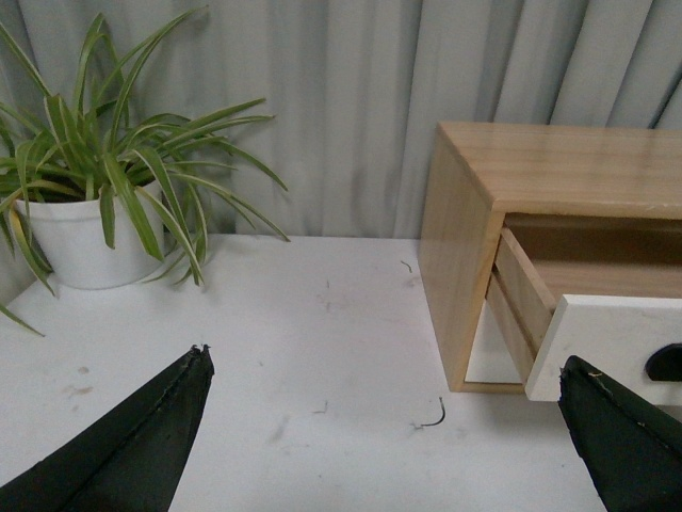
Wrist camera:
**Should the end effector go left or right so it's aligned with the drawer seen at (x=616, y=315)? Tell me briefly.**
Right.

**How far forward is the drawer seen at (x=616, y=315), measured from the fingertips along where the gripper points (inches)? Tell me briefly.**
Approx. 4.2 in.

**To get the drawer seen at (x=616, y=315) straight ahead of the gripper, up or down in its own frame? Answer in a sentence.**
Move the gripper down.

